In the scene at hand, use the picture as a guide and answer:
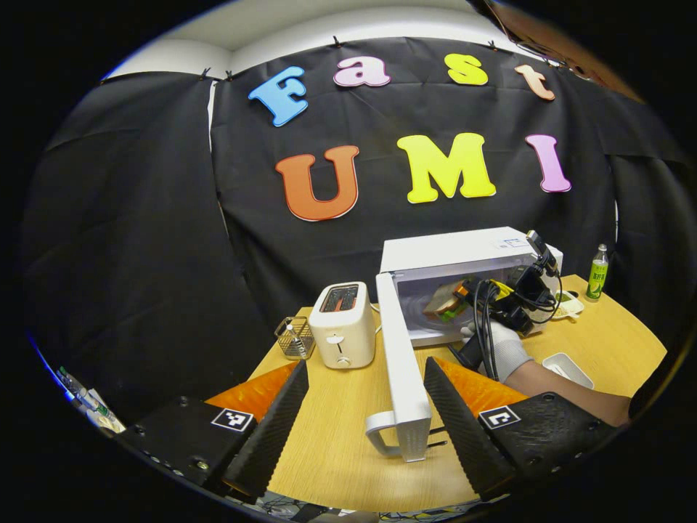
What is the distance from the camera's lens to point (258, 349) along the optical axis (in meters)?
0.892

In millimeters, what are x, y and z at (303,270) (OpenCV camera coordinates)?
(-174, 39, 871)

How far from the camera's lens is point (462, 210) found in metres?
0.794

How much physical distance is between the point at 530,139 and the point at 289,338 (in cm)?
119.1

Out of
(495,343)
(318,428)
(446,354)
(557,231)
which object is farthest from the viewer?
(557,231)

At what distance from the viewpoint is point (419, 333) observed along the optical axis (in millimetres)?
533

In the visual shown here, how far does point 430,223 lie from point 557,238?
605mm

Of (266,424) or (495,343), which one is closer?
(266,424)

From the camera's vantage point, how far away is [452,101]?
66.1 centimetres

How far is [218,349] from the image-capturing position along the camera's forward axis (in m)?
0.737

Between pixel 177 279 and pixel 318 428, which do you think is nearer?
pixel 318 428

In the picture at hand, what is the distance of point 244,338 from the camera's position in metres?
0.845

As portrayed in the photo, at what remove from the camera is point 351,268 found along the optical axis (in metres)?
0.863

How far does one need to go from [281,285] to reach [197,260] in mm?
356

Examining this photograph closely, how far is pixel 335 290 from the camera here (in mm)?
601

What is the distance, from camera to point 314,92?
2.326 ft

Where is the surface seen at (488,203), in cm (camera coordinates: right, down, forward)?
(53.9, -26.1, 76.1)

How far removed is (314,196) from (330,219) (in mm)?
114

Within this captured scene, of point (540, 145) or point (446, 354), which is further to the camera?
point (540, 145)

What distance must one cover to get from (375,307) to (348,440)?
20.43 inches

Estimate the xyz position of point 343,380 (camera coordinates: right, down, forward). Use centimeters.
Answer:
(-1.8, 30.7, 46.3)

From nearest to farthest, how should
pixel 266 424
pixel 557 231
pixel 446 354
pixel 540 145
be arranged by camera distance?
1. pixel 266 424
2. pixel 446 354
3. pixel 540 145
4. pixel 557 231

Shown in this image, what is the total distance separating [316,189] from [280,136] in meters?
0.304
